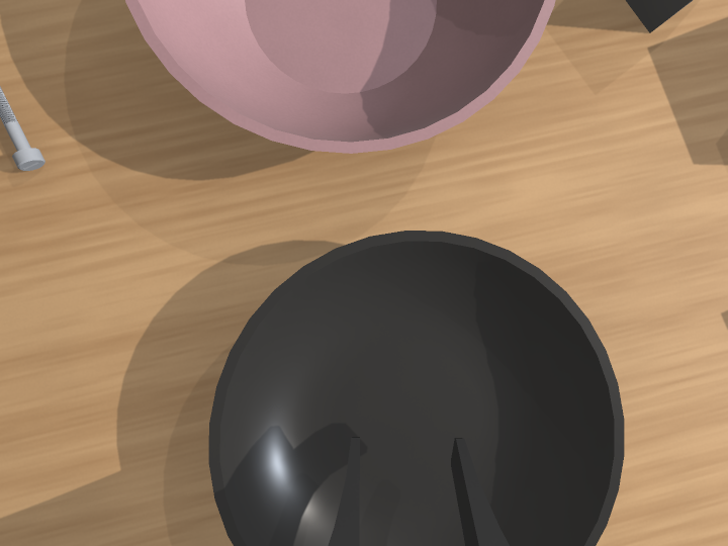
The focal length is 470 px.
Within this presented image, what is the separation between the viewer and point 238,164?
6.09 inches

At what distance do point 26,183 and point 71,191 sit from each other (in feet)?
0.045

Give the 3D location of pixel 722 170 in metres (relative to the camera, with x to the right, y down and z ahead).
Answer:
(0.126, -0.036, 0.166)

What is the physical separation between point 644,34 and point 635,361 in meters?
0.114

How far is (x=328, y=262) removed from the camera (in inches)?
5.16

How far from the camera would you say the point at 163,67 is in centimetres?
15.4

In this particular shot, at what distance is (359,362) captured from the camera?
15.2 cm

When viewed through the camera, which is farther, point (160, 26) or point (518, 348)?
point (518, 348)

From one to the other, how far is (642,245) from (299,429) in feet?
0.430

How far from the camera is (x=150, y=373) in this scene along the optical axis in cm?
15.1

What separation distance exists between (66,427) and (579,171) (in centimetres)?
18.8

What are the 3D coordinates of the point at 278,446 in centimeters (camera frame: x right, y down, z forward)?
(-2.6, 5.3, 14.5)

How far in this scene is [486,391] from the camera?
0.154 m

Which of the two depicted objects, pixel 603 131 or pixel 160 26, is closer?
pixel 160 26

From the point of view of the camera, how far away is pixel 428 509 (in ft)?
0.499

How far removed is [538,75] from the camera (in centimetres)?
16.2
